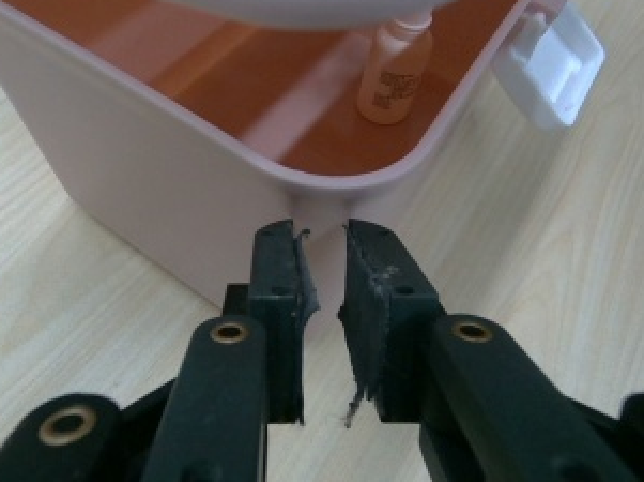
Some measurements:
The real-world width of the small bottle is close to 0.029 m.
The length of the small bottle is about 0.061 m.
